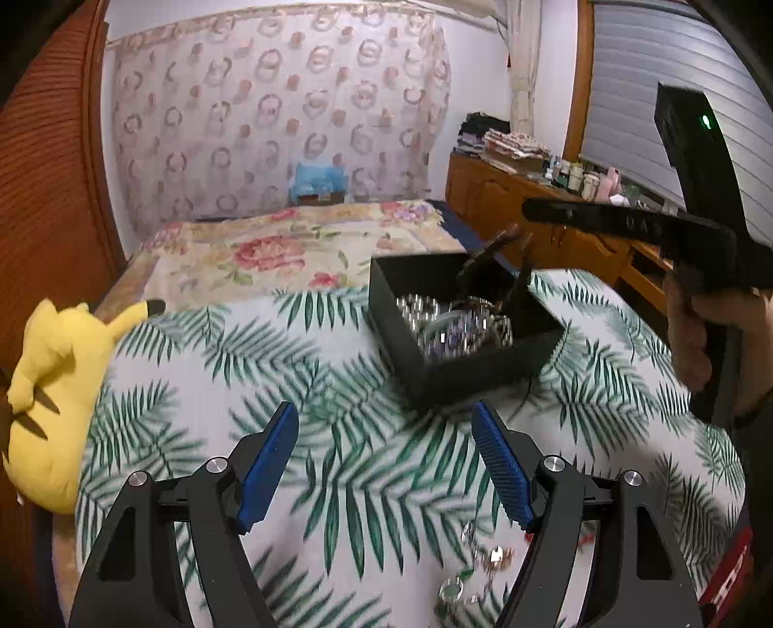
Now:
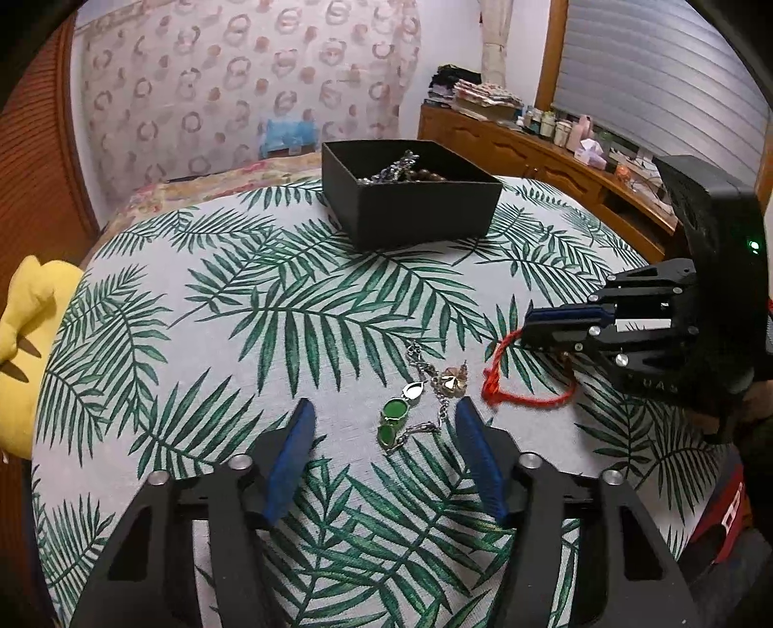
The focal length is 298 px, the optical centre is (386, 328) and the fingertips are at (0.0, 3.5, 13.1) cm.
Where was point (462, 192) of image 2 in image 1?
[527, 349]
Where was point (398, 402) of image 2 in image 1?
[453, 585]
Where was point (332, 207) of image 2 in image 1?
[382, 337]
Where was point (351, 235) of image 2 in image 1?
[406, 386]
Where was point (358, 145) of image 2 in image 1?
[405, 258]
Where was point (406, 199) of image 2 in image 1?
[471, 366]
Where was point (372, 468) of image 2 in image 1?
out of view
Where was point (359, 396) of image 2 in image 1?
[419, 578]
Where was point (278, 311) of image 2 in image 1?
[337, 488]
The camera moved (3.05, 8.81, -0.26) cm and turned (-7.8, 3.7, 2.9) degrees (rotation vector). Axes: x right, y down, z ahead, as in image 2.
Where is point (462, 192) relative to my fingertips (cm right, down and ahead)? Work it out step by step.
Same point in image 1: (527, 349)
Lens distortion: too large to triangulate
Depth by eye ≈ 21.0 cm
Right of the camera ≈ 5.9 cm
Down from the camera ≈ -10.6 cm
Offset = (right, down, depth) − fingertips = (5.9, -10.6, 21.0) − (0.0, 3.5, 13.1) = (5.9, -14.1, 7.9) cm
Between the fingers? no
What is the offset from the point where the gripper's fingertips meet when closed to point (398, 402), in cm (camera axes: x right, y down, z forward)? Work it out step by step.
Same point in image 1: (453, 585)
Lens distortion: too large to triangulate
Depth by eye ≈ 14.0 cm
Right of the camera = (x − centre x) × depth ÷ focal length = (398 − 386) × 14.0 ÷ 298 = 0.6 cm
Down from the camera = (y − centre y) × depth ÷ focal length = (402 − 328) × 14.0 ÷ 298 = 3.5 cm
Offset = (right, down, depth) − fingertips = (0.6, 3.5, 14.0) − (0.0, 3.5, 13.1) = (0.6, 0.0, 0.9) cm
Between the fingers? maybe
